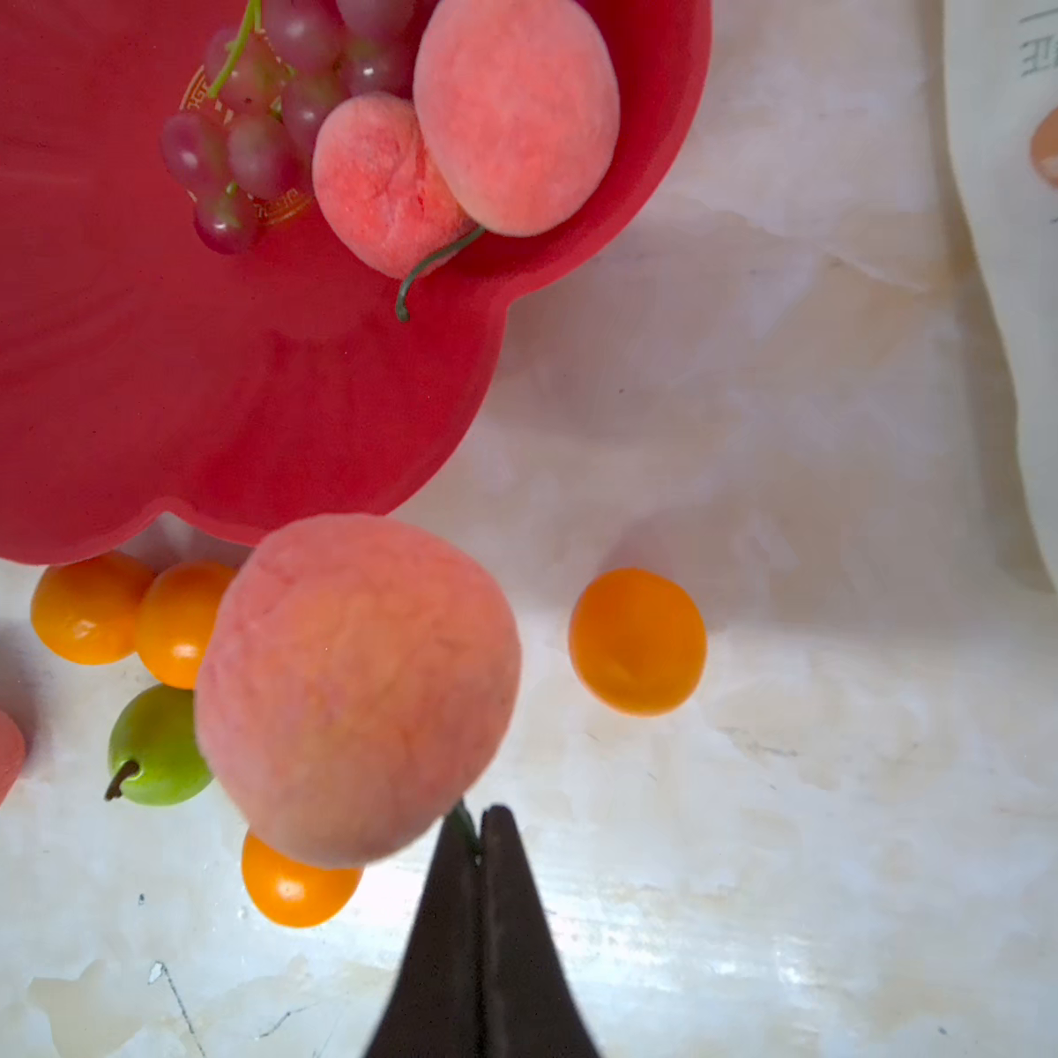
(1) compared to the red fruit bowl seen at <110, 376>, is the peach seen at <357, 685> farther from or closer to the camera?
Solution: closer
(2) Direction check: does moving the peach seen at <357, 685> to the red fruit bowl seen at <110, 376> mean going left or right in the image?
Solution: left
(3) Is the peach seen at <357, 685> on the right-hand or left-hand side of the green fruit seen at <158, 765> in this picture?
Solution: right
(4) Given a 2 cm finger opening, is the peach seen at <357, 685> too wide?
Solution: yep
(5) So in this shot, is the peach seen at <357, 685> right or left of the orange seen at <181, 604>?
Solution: right
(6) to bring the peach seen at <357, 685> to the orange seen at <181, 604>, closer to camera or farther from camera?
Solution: farther
